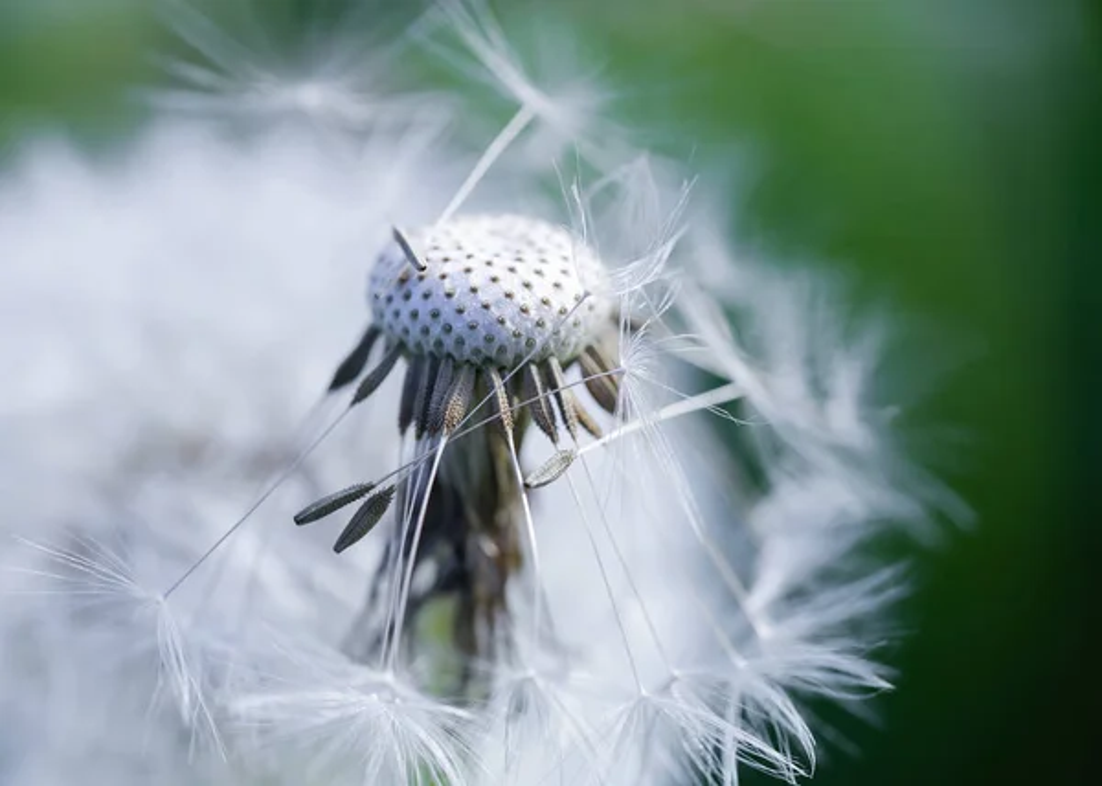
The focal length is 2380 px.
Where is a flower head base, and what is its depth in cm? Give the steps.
Position in the image: (458, 366)
Opposite edges: (384, 656), (517, 215)
Span in the image = √((517 − 384)² + (656 − 215)²) = 461 px
Physical span ≈ 2.1 cm
Distance from the camera = focal length × physical span / span in the image = 2380 × 2.1 / 461 = 10.8 cm
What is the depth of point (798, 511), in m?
0.13
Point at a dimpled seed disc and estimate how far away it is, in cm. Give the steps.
Position in the image: (491, 291)
Opposite edges: (370, 289), (610, 305)
Span in the image = √((610 − 370)² + (305 − 289)²) = 241 px
Physical span ≈ 1.1 cm
Distance from the camera = focal length × physical span / span in the image = 2380 × 1.1 / 241 = 10.9 cm
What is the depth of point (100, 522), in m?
0.13
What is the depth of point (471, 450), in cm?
10.8
